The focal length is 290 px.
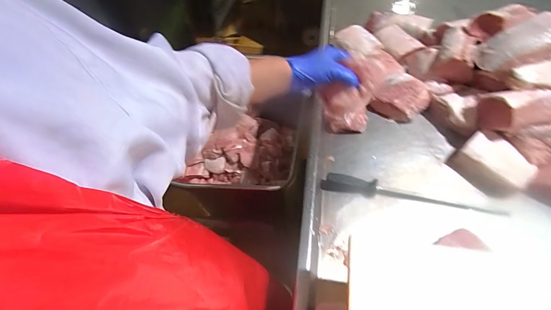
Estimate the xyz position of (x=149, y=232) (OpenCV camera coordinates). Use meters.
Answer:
(-0.098, 0.060, 0.227)

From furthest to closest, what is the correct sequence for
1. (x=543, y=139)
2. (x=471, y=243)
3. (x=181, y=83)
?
1. (x=543, y=139)
2. (x=471, y=243)
3. (x=181, y=83)

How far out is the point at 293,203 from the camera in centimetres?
117.7

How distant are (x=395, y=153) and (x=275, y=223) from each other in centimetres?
57.0

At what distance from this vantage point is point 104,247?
7.18 inches

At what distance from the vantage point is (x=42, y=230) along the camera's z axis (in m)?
0.151

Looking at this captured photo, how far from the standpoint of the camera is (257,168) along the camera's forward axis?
1392mm

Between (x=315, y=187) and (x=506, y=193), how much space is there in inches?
17.79

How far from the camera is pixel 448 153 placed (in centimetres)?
79.4

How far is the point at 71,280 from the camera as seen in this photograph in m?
0.160

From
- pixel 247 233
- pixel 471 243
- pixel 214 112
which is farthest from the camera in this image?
pixel 247 233

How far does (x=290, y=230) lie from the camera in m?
1.150

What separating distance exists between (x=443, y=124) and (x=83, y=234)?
35.21 inches

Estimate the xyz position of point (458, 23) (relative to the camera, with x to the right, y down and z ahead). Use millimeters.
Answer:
(576, -414, 922)

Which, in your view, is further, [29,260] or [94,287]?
[94,287]

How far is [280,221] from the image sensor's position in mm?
1170

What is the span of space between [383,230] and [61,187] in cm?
63.6

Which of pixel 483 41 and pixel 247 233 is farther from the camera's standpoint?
pixel 247 233

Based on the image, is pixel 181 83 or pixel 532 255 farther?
pixel 532 255

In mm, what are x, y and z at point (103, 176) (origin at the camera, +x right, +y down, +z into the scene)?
(-113, 14, 192)

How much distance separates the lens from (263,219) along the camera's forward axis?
1185 millimetres

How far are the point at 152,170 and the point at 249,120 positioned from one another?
50.13 inches
